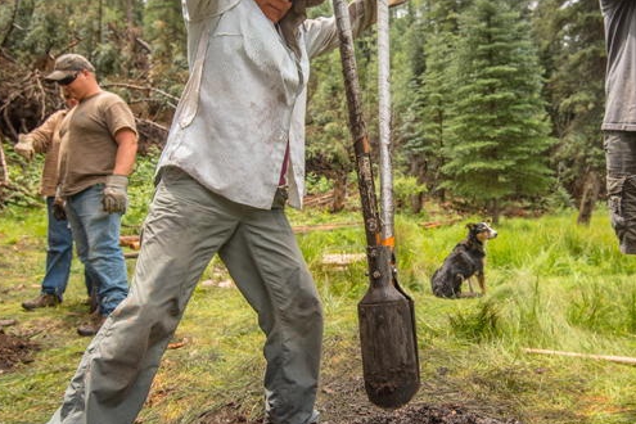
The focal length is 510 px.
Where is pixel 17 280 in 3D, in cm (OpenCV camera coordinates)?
(-346, 81, 644)

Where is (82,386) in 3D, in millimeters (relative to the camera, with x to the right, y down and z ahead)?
(-780, 589, 1821)

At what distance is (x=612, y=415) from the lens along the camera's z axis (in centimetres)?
211

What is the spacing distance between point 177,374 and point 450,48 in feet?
63.9

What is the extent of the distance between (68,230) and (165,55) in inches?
493

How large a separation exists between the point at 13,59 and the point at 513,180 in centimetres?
1363

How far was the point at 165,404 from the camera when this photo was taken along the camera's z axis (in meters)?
2.81

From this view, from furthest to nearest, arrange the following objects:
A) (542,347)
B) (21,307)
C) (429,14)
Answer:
(429,14)
(21,307)
(542,347)

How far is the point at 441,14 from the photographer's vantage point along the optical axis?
22694 mm

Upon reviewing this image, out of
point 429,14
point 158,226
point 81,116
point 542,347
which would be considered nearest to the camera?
point 158,226

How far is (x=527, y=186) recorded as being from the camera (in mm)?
15368

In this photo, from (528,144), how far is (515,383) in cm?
1382

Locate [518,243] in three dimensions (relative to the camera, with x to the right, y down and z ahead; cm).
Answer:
(288, 45, 699)

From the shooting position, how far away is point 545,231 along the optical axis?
8118mm

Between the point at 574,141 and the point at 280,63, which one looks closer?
the point at 280,63

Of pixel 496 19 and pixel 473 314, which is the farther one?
pixel 496 19

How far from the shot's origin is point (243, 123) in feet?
6.50

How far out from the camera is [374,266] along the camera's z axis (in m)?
1.97

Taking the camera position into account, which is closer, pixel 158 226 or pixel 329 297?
pixel 158 226

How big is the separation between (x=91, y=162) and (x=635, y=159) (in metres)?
3.79

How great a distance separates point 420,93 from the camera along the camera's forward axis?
22.7 meters

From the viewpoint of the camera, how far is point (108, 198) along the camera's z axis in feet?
12.8

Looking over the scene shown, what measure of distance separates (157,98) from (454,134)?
8.71 m
